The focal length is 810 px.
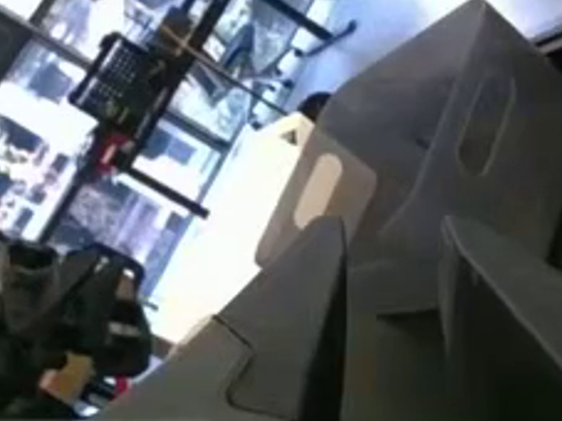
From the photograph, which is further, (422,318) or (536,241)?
(422,318)

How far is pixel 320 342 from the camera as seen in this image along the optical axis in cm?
7.2

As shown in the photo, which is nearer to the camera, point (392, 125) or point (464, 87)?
point (464, 87)

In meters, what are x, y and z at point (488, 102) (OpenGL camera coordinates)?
(0.101, 0.052, -0.381)

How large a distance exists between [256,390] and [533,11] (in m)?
2.27

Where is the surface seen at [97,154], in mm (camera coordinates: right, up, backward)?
(-899, 284, -4043)

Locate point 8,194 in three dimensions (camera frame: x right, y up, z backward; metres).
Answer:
(-1.322, 0.089, -4.033)

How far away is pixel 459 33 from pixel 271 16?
384.8 centimetres

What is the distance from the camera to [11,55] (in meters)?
4.04

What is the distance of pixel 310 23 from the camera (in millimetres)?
4119

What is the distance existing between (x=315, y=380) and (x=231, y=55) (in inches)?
163.24

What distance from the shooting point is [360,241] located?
0.51m

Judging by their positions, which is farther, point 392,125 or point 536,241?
point 392,125

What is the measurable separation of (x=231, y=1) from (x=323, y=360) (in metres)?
4.21

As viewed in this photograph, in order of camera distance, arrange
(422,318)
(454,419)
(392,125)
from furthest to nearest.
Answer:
1. (392,125)
2. (422,318)
3. (454,419)

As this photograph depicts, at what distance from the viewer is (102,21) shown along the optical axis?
13.429 feet

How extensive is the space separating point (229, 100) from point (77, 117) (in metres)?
0.76

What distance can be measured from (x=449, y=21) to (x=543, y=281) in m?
0.36

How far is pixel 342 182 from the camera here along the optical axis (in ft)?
1.80

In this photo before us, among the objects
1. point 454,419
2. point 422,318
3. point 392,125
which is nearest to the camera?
point 454,419

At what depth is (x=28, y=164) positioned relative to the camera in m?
4.04

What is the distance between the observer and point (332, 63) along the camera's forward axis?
358.2 cm

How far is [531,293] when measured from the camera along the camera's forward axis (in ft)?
0.27
